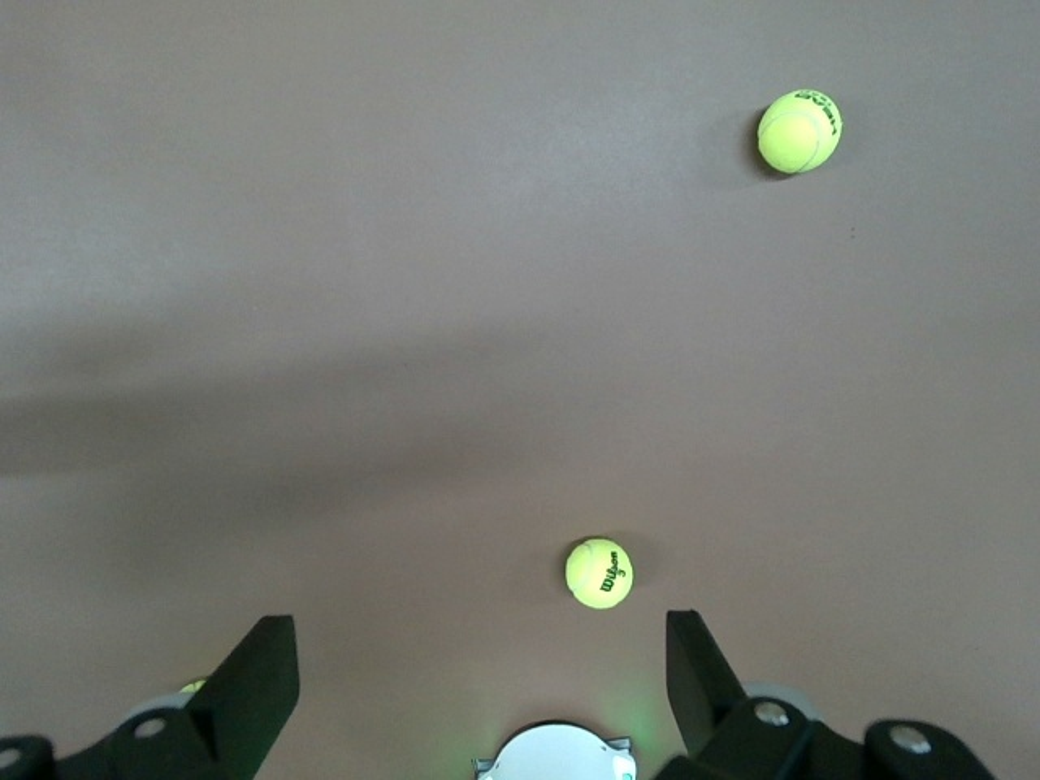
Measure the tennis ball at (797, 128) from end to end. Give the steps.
True size ≈ 6.5 cm
Endpoints: (773, 104), (827, 158)
Apparent size = √((827 − 773)² + (158 − 104)²) = 76 px
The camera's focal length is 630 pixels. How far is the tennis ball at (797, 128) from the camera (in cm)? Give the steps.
Depth = focal length × true size / apparent size = 630 × 6.5 / 76 = 53.9 cm
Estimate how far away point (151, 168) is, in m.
0.577
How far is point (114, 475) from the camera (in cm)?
65.1
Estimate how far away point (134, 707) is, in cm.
72.1
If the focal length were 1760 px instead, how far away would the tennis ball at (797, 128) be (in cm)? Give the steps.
Depth = focal length × true size / apparent size = 1760 × 6.5 / 76 = 150.5 cm
